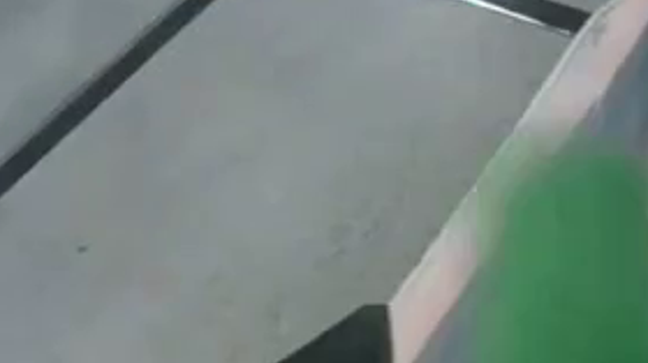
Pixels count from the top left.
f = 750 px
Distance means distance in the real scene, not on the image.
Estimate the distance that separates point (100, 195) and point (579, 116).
1253 mm
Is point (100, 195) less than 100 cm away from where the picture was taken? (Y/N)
N
